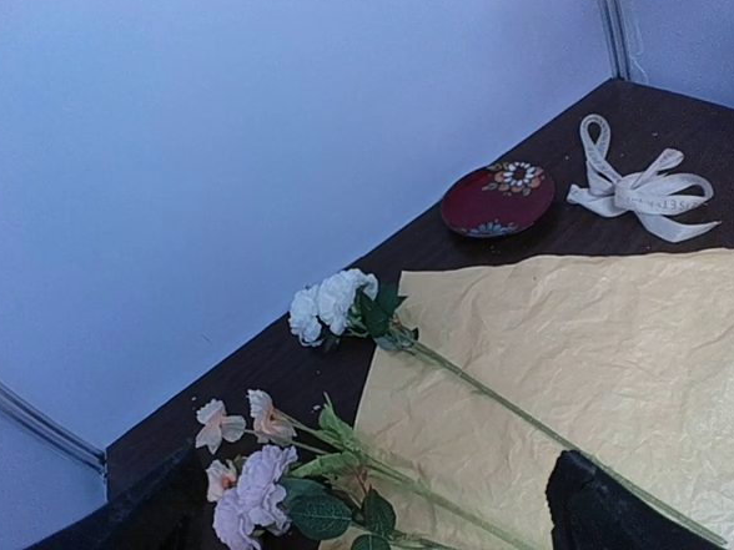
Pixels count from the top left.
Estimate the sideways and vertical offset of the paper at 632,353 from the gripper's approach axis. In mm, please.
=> right: 227, down: 118
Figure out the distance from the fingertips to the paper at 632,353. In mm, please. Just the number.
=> 323
